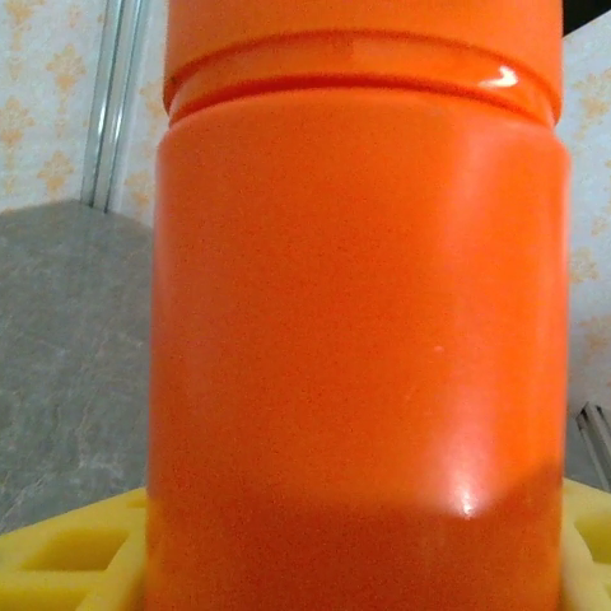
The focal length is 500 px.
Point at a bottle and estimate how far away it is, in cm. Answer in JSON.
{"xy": [353, 331], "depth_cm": 5.0}
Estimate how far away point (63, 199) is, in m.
0.65
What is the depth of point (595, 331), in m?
0.64
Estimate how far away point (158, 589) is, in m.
0.06
